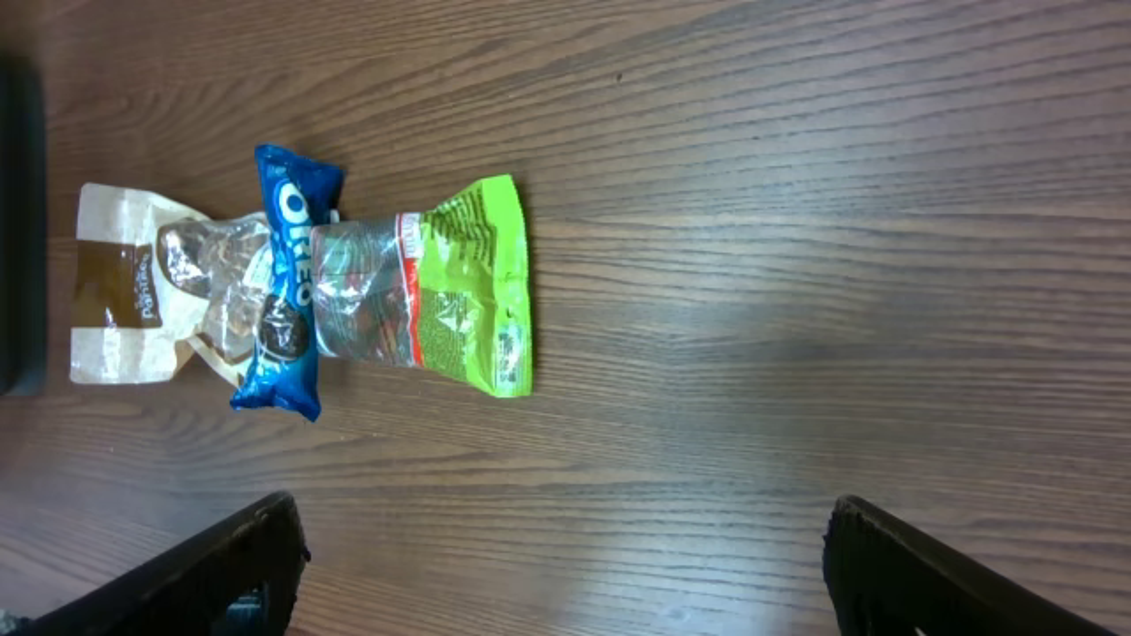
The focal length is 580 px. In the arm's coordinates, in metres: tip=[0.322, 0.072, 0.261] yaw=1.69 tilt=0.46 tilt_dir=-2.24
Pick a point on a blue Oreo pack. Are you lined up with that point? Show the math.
Blue Oreo pack: at (301, 182)
Spot straight below the gripper: (710, 327)
Gap right in the image ≈ -0.280 m
Gap up in the image ≈ 0.094 m
Image right, in the arm's axes = (cos(yaw), sin(yaw)) = (cos(1.69), sin(1.69)) = (-0.119, 0.993)
Image up, in the arm's axes = (-sin(yaw), cos(yaw)) = (-0.993, -0.119)
Move = gap right · image right + gap up · image up = -0.280 · (-0.119, 0.993) + 0.094 · (-0.993, -0.119) = (-0.060, -0.289) m
Target = tip + move = (0.322, 0.072) + (-0.060, -0.289) = (0.262, -0.217) m
Length of the move = √((-0.060)² + (-0.289)²) = 0.295 m
Lined up (within 0.02 m)? 0.295 ≥ 0.02, so no
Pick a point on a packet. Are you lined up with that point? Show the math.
Packet: at (421, 297)
Spot straight below the gripper: (710, 327)
Gap right in the image ≈ -0.175 m
Gap up in the image ≈ 0.016 m
Image right, in the arm's axes = (cos(yaw), sin(yaw)) = (cos(1.69), sin(1.69)) = (-0.119, 0.993)
Image up, in the arm's axes = (-sin(yaw), cos(yaw)) = (-0.993, -0.119)
Move = gap right · image right + gap up · image up = -0.175 · (-0.119, 0.993) + 0.016 · (-0.993, -0.119) = (0.005, -0.176) m
Target = tip + move = (0.322, 0.072) + (0.005, -0.176) = (0.327, -0.104) m
Length of the move = √(0.005² + (-0.176)²) = 0.176 m
Lined up (within 0.02 m)? 0.176 ≥ 0.02, so no
